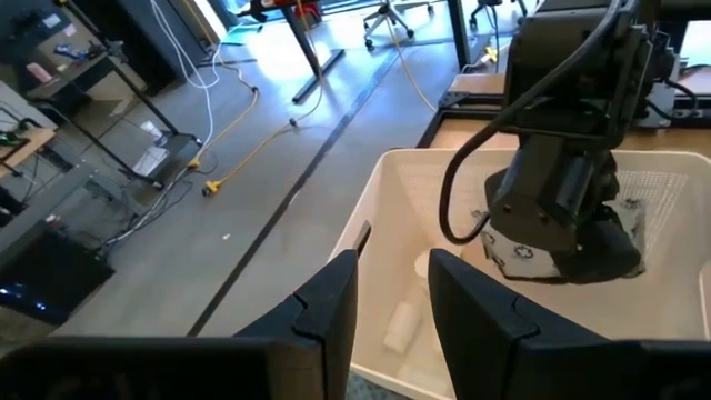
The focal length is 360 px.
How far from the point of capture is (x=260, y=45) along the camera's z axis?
404.0cm

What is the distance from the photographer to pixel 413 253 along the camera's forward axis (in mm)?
596

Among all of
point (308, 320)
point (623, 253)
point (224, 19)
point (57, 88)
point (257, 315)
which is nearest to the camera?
point (308, 320)

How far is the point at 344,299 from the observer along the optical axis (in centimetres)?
7.6

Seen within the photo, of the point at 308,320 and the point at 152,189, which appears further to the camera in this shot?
the point at 152,189

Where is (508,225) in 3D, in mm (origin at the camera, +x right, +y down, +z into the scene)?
(122, 18, 294)

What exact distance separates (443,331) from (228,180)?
2.593 meters

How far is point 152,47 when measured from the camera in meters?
3.497

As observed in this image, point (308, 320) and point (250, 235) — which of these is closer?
point (308, 320)

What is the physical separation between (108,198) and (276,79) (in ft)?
5.625

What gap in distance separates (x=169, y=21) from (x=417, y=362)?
4.183 meters

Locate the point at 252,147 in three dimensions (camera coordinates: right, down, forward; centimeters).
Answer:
(-79.3, -41.9, 269.1)

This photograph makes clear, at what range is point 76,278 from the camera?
2.160m

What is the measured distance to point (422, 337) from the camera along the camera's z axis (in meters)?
0.541

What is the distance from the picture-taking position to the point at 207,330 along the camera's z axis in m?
1.729

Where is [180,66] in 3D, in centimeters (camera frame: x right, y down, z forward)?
(-186.9, -143.9, 374.5)

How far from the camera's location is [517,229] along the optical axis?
294 mm

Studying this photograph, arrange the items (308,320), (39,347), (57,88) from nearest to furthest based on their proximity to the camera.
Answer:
1. (39,347)
2. (308,320)
3. (57,88)

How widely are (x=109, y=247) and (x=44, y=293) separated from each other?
0.472 metres

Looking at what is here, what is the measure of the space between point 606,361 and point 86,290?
9.256 ft

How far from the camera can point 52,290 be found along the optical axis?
208.1 centimetres

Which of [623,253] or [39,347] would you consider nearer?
[39,347]

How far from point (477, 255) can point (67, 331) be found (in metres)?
2.491
